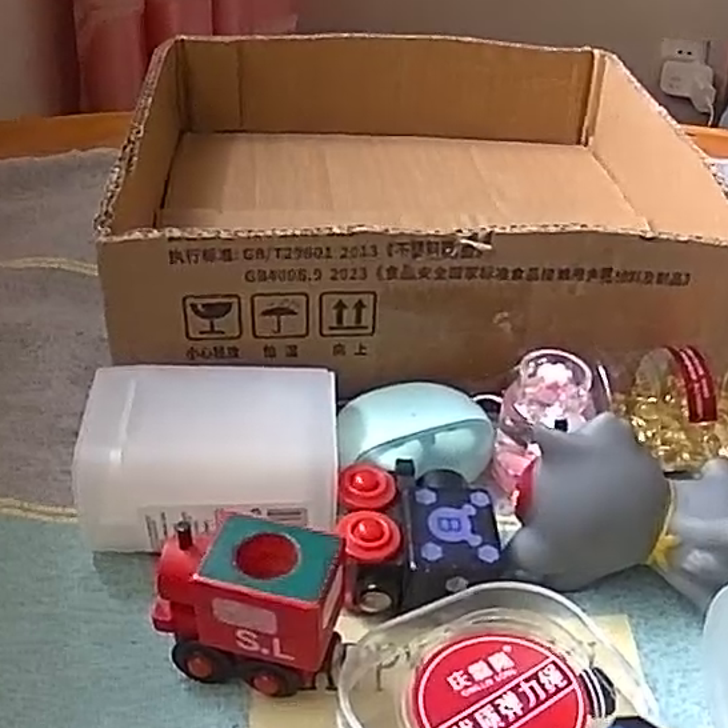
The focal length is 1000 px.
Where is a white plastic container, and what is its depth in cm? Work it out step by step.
Position in the image: (192, 444)
Endpoints: (74, 458), (336, 458)
Apparent span = 336 − 74 = 262 px
Real span ≈ 8.3 cm
Distance from the camera = focal length × real span ÷ apparent span = 1000 × 8.3 ÷ 262 = 31.7 cm
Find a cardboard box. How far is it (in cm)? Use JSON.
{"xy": [407, 204], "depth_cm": 48.5}
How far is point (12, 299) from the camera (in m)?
0.44
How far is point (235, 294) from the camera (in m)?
0.35
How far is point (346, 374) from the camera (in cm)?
37.5
